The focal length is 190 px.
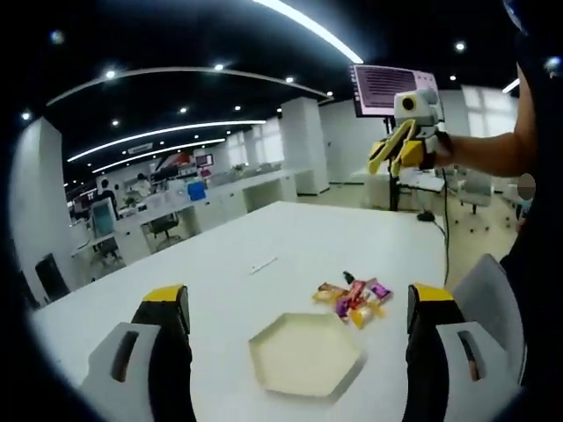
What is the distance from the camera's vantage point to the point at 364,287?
0.45m

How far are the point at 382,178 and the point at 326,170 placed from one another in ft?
9.06

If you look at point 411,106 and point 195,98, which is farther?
point 195,98

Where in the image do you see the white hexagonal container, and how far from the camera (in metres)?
[305, 356], 0.282 metres

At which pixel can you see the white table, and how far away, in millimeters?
[220, 272], 624 millimeters

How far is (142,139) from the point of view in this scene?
158.63 inches

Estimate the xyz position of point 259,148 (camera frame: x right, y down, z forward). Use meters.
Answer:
(-1.199, -2.072, 5.996)

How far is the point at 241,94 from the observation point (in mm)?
3726

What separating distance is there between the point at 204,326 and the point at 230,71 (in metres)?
3.35

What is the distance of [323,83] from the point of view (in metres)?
3.57

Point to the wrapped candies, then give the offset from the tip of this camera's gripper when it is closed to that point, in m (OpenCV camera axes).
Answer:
(354, 298), offset (0.152, 0.173, 0.287)

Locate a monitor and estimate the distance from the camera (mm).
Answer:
(387, 86), 787 mm

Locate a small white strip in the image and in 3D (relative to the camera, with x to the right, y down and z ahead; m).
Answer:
(261, 264), at (-0.121, 0.203, 0.660)

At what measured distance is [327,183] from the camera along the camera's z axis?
16.246ft

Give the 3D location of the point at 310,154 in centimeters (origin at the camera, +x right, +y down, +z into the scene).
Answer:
(38.2, -134.7, 441.6)

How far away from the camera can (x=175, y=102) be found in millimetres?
3002

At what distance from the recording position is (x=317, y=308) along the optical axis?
0.42 m

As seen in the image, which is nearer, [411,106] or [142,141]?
[411,106]

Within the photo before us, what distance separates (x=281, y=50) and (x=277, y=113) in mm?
3229

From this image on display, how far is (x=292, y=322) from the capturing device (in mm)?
371

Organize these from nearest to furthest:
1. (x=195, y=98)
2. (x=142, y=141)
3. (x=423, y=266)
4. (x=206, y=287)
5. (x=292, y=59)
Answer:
(x=423, y=266) → (x=206, y=287) → (x=292, y=59) → (x=195, y=98) → (x=142, y=141)

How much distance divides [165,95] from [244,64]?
1756 mm
